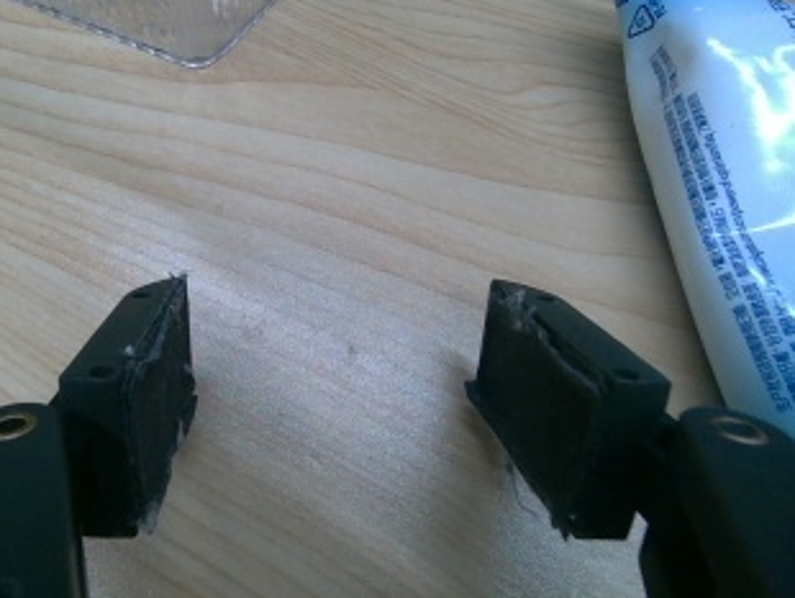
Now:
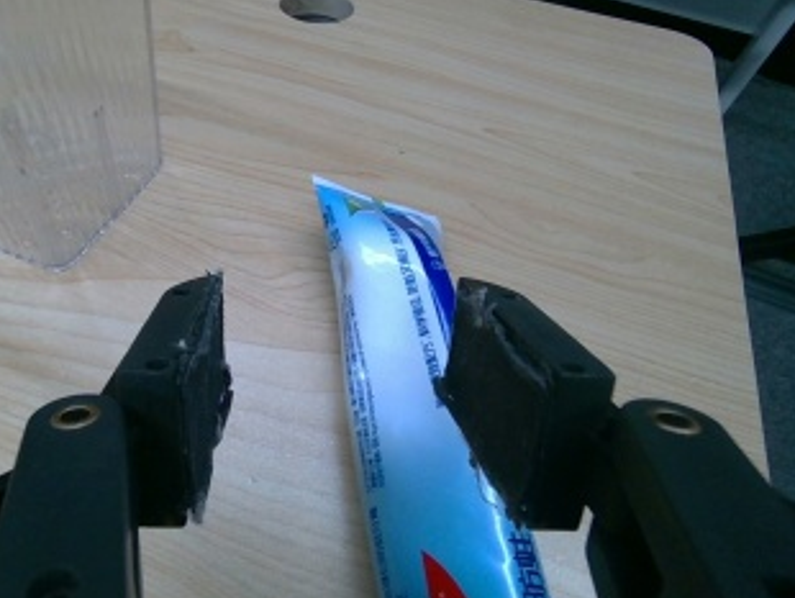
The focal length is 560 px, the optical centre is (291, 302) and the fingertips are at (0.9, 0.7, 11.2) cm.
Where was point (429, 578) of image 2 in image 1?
out of view
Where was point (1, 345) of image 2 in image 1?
[122, 159]
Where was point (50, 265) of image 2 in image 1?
[185, 60]
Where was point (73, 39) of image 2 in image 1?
out of view
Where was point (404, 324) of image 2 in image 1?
out of view
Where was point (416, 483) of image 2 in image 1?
out of view
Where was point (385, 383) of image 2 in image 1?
[789, 233]
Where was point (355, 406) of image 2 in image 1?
[722, 268]
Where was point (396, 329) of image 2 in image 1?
out of view
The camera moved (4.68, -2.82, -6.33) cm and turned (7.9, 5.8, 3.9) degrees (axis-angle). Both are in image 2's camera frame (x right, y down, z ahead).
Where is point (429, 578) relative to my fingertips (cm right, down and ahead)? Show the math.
Match in image 1: out of view, so can't triangulate
Depth by eye ≈ 13.0 cm
Right of the camera = (x − centre x) × depth / focal length = (429 − 291) × 13.0 / 560 = 3.2 cm
Down from the camera = (y − centre y) × depth / focal length = (578 − 302) × 13.0 / 560 = 6.4 cm
From the fingertips = (right, down, depth) − fingertips = (3.2, 6.4, 13.0) − (0.9, 0.7, 11.2) = (2.3, 5.7, 1.8) cm
Between the fingers? no
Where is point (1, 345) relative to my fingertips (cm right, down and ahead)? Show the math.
Match in image 1: (122, 159)
Lens distortion: small
With the camera's turn undone = (122, 159) rotated by (-7.9, -5.8, -3.9) degrees = (56, 249)
Shift in y = 249 − 345 = -96 px
Pixels from centre = 249 − 302 = -53 px
Depth = (focal length × move down − pixels from centre × move ahead) / shift = (560 × (-2.82) − (-53) × (-6.33)) / (-96) = (-1579.2 − 335.49) / (-96) = -1914.69 / (-96) = 19.9 cm
Right of the camera = (x − centre x) × depth / focal length = (1 − 291) × 19.9 / 560 = -10.3 cm
Down from the camera = (y − centre y) × depth / focal length = (345 − 302) × 19.9 / 560 = 1.5 cm
From the fingertips = (right, down, depth) − fingertips = (-10.3, 1.5, 19.9) − (0.9, 0.7, 11.2) = (-11.2, 0.8, 8.7) cm
Between the fingers? no
